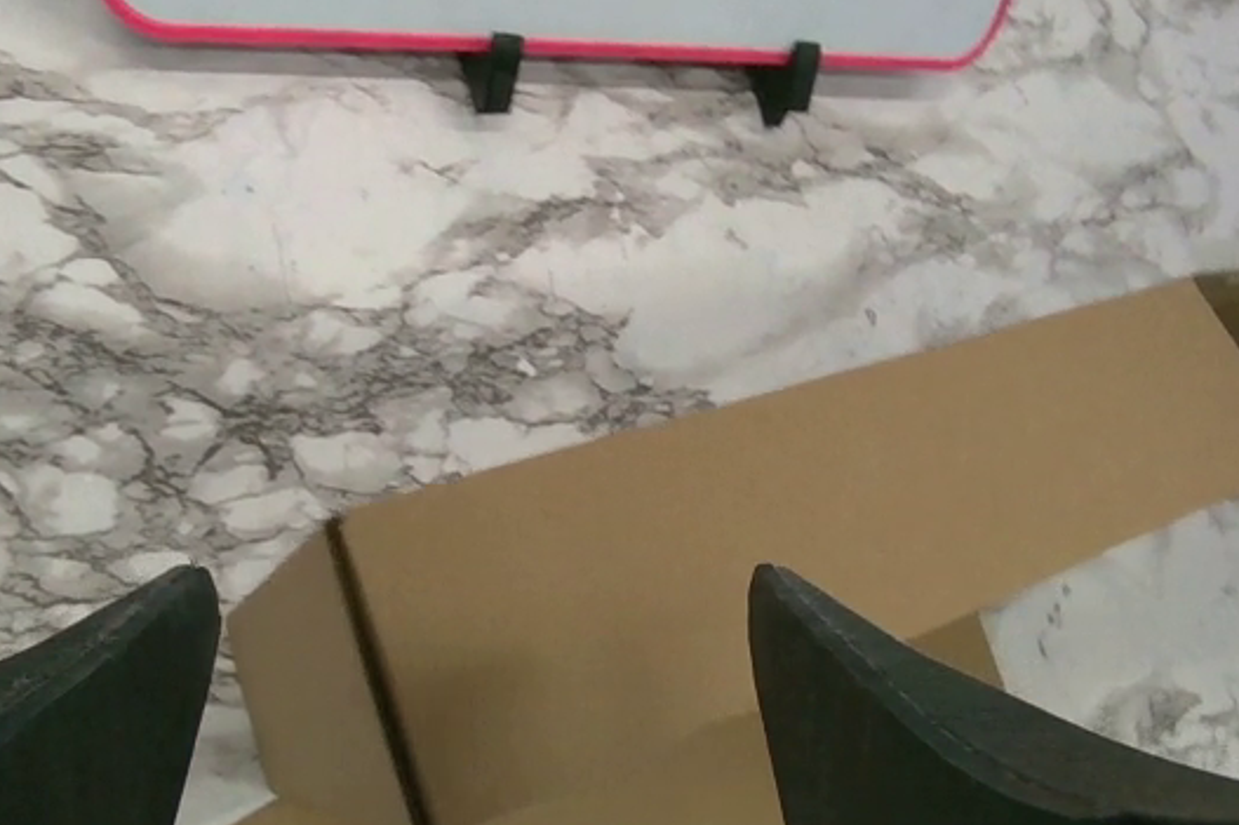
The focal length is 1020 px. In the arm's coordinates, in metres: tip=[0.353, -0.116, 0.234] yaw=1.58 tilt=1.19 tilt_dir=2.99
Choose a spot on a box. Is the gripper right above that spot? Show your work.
Box: at (487, 645)
Where the gripper would land: (413, 616)
Gap right in the picture ≈ 0.013 m
Gap up in the picture ≈ -0.005 m
Picture right, in the arm's axes = (cos(yaw), sin(yaw)) = (cos(1.58), sin(1.58)) = (-0.009, 1.000)
Picture up, in the arm's axes = (-sin(yaw), cos(yaw)) = (-1.000, -0.009)
Move = gap right × picture right + gap up × picture up = 0.013 × (-0.009, 1.000) + (-0.005) × (-1.000, -0.009) = (0.005, 0.013) m
Goal = tip + move = (0.353, -0.116) + (0.005, 0.013) = (0.358, -0.103) m
Length of the move = √(0.005² + 0.013²) = 0.014 m
Lined up (within 0.02 m)? 0.014 < 0.02, so yes
